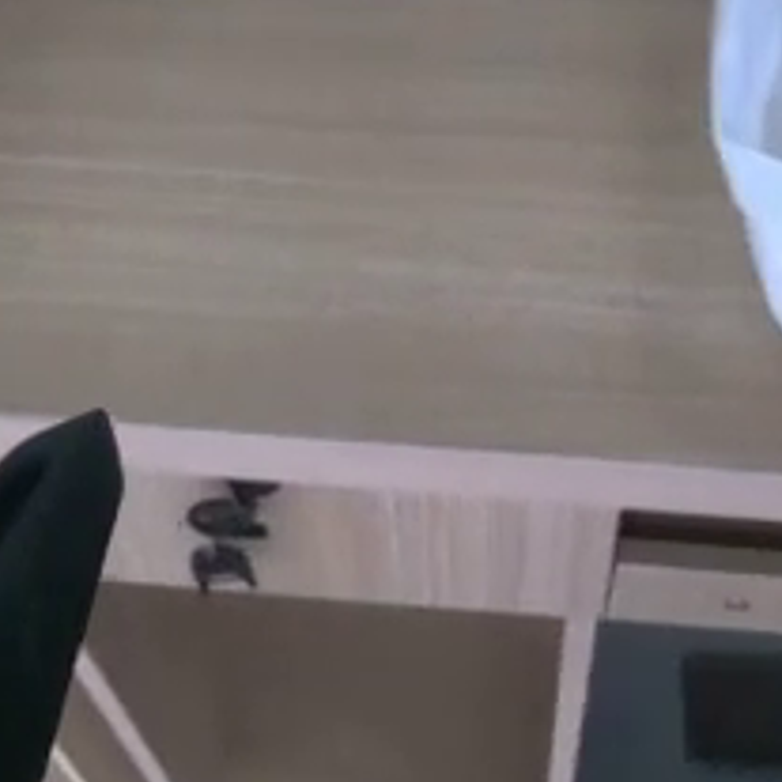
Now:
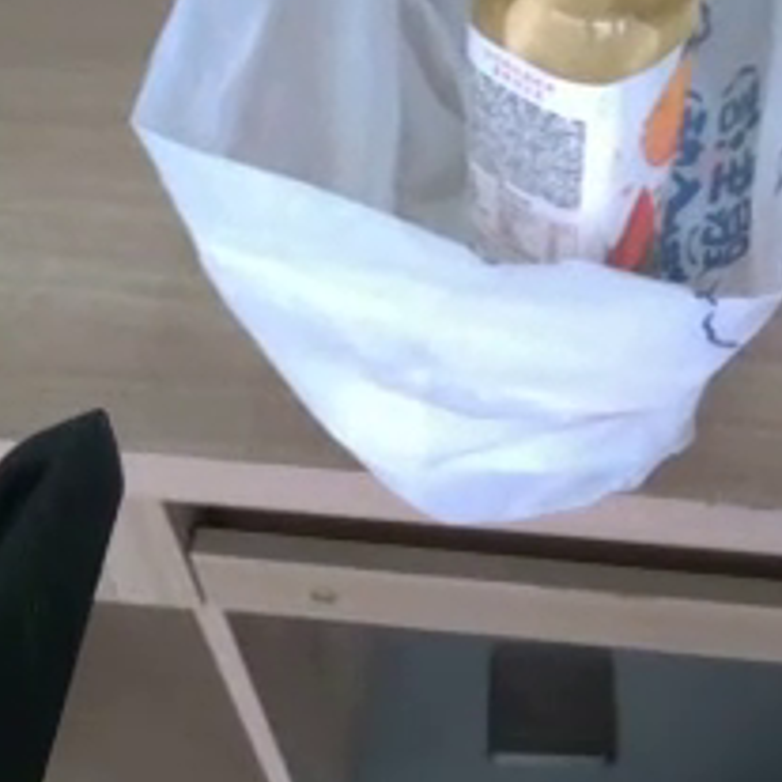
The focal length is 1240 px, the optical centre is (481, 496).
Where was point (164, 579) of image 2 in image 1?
[570, 590]
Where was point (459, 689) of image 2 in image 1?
[658, 697]
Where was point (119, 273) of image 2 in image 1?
[581, 285]
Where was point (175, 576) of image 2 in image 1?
[579, 584]
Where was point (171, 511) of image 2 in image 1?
[613, 522]
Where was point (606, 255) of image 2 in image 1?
out of view
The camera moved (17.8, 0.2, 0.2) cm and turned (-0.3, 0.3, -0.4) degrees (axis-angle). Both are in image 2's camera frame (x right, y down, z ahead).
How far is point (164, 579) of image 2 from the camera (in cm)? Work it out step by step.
In image 1: (570, 590)
Lens distortion: small
Without the rotation = (570, 590) rotated by (0.3, -0.3, 0.4) degrees = (563, 584)
Shift in x = 563 - 164 = 399 px
Pixels from centre = 563 - 481 = 82 px
Depth = (focal length * move right - pixels from centre * move ahead) / shift = (1240 * 17.8 - 82 * 0.2) / 399 = (22072 - 16.4) / 399 = 22055.6 / 399 = 55.3 cm
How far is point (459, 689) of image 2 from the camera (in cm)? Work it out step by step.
In image 1: (658, 697)
Lens distortion: small
Without the rotation = (658, 697) rotated by (0.3, -0.3, 0.4) degrees = (650, 691)
Shift in x = 650 - 459 = 191 px
Pixels from centre = 650 - 481 = 169 px
Depth = (focal length * move right - pixels from centre * move ahead) / shift = (1240 * 17.8 - 169 * 0.2) / 191 = (22072 - 33.8) / 191 = 22038.2 / 191 = 115.4 cm
